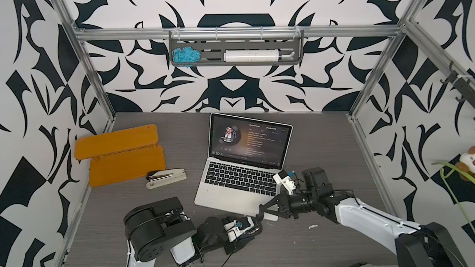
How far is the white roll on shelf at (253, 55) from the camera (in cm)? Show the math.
Real span ~ 20.5 cm
Endpoints: (224, 55), (282, 55)
Span in pixels = 282 - 224 = 58 px
Focal length ~ 260 px
Depth = focal length * real span / span in pixels = 260 * 20.5 / 58 = 91.9 cm
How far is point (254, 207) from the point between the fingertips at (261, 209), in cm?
10.5
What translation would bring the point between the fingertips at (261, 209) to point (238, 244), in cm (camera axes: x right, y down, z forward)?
-7.4, 10.4, -1.6
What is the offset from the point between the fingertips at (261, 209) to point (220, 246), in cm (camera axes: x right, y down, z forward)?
-13.0, 10.0, -3.9
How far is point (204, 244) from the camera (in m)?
0.707
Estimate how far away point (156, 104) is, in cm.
121.8
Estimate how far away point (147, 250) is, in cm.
47.1
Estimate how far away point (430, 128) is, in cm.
83.0
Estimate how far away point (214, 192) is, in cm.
96.0
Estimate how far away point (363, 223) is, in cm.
55.6
